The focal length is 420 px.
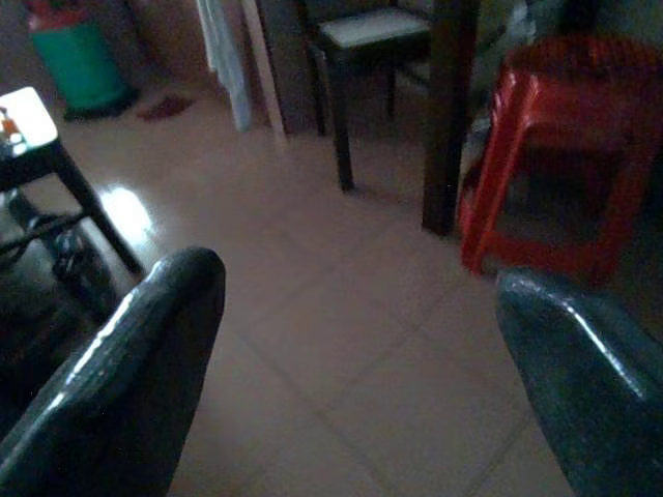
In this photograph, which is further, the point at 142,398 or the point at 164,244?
the point at 164,244

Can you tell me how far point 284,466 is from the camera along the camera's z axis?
0.802 m

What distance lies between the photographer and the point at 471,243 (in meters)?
1.020

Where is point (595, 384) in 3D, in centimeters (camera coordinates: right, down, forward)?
(4.1, 2.2, 6.7)

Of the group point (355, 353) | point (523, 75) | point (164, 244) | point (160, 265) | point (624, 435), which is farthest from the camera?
point (164, 244)

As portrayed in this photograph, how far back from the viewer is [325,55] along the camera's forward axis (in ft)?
3.573

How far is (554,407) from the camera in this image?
0.077 metres

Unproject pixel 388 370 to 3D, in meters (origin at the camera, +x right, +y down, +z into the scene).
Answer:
(0.110, 0.263, 0.902)

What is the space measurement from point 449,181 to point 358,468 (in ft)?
2.204

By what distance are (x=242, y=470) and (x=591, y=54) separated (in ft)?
3.426

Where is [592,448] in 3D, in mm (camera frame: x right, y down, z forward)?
(41, 32, 68)

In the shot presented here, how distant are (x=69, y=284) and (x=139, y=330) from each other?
1051 mm

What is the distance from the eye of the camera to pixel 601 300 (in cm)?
7.5

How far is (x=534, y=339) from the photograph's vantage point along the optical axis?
8.4 cm

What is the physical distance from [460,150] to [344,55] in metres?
0.389

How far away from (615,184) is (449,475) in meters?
0.633

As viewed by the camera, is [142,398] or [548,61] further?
[548,61]

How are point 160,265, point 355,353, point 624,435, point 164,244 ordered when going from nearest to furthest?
1. point 624,435
2. point 160,265
3. point 355,353
4. point 164,244

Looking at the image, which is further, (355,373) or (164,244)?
(164,244)

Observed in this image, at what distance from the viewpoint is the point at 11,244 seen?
961mm

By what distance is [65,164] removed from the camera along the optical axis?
0.935m

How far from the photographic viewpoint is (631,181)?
792 millimetres
